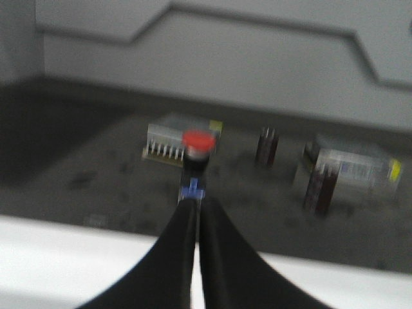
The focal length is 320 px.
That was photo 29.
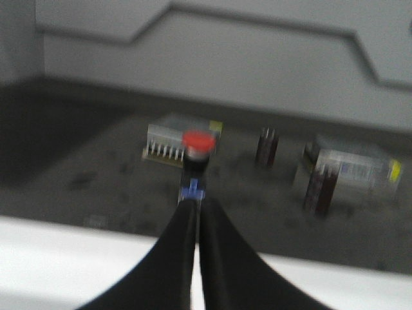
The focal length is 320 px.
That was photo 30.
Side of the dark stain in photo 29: left.
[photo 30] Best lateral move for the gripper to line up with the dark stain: left.
